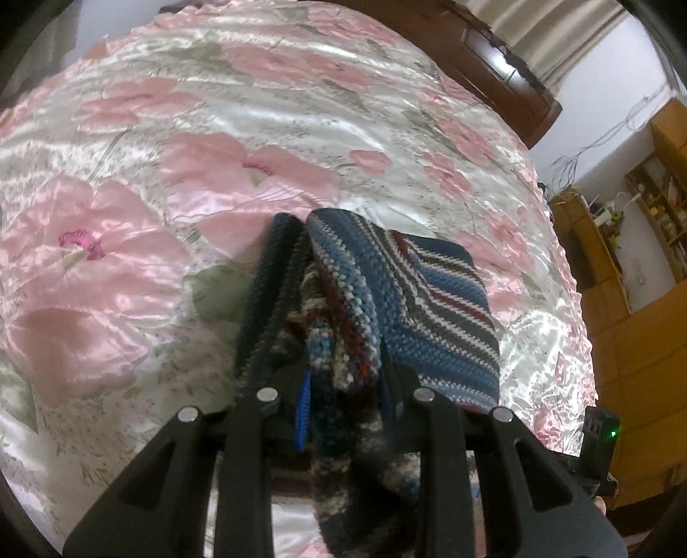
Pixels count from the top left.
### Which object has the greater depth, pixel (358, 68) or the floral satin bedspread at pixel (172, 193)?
pixel (358, 68)

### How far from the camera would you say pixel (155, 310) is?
16.1cm

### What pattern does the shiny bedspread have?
It has large pink flowers with green leaves on a pale background.

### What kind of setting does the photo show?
It shows a bedroom, with the gripper working over a bed.

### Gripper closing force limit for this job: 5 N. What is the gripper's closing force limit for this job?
5 N

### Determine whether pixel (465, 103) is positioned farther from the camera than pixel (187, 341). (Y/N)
Y

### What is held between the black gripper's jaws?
A striped knitted item

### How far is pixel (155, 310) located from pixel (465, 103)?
130.6cm

